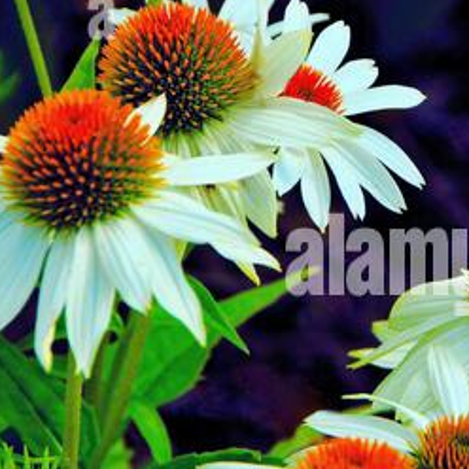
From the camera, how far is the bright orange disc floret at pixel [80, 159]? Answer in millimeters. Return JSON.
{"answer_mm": 461}
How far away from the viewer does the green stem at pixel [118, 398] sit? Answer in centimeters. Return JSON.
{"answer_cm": 51.4}
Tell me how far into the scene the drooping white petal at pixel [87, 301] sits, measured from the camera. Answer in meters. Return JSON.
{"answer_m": 0.440}
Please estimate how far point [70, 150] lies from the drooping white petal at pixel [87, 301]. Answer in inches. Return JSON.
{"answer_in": 1.6}
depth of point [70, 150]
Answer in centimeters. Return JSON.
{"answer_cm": 46.0}
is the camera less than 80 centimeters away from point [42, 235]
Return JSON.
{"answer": true}
